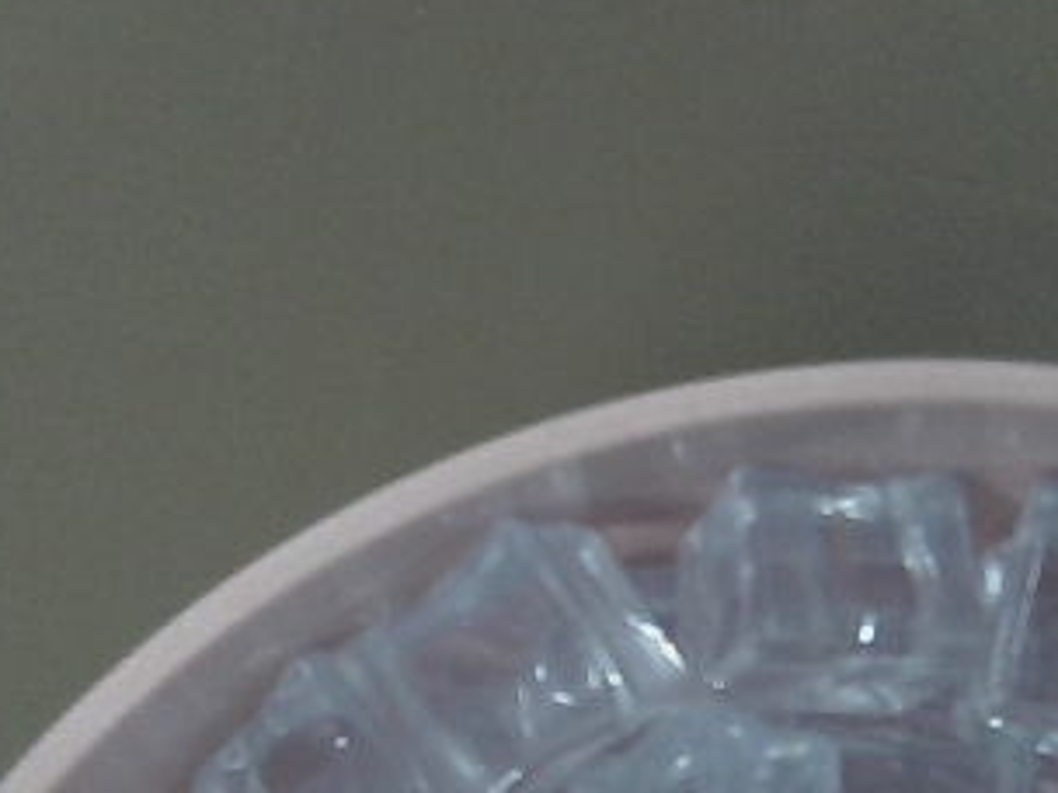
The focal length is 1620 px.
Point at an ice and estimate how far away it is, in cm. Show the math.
Position in the image: (830, 593)
Endpoints: (680, 591), (979, 591)
Size in pixels = 979 - 680 = 299 px
Actual size ~ 2.9 cm
Distance = focal length * actual size / size in pixels = 1620 * 2.9 / 299 = 15.7 cm
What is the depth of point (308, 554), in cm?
14.5
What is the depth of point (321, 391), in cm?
23.0
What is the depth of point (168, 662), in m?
0.143
